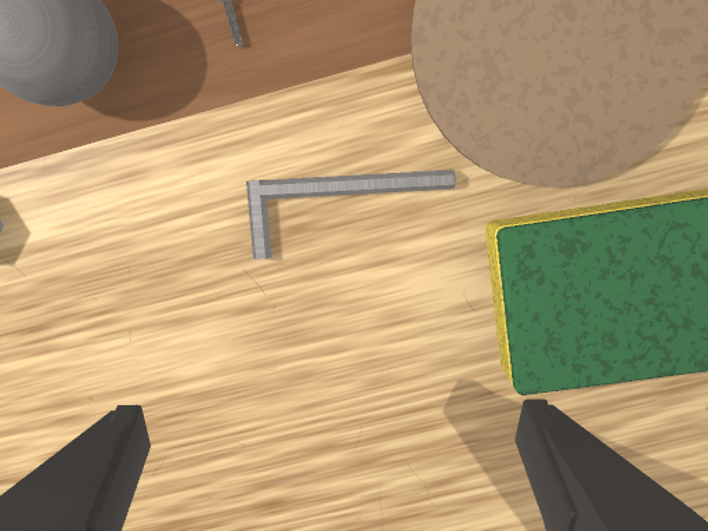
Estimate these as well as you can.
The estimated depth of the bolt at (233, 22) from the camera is 201 millimeters.
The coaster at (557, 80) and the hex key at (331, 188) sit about 88 millimeters from each other.
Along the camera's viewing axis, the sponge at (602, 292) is 192 millimeters out.
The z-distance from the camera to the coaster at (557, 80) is 201 millimeters.
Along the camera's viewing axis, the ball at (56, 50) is 171 millimeters out.
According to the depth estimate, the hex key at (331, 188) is 208 millimeters from the camera.
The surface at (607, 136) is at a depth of 204 millimeters.
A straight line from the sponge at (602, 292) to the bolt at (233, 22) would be 157 millimeters long.
